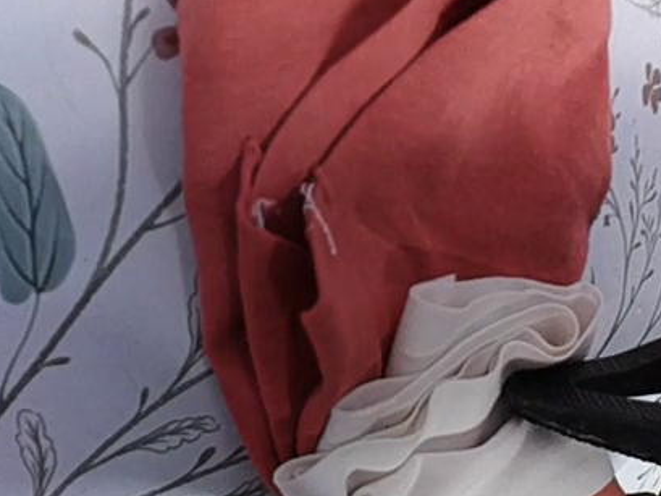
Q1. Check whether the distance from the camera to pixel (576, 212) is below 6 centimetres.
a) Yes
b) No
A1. b

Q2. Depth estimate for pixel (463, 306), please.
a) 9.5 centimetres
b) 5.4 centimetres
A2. a

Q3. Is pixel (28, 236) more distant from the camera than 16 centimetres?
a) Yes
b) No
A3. b

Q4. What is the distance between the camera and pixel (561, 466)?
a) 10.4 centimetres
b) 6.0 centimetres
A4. a

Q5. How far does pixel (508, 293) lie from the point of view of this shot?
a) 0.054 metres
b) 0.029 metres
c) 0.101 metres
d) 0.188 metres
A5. c

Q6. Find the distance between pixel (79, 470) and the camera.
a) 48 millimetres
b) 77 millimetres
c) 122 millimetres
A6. b

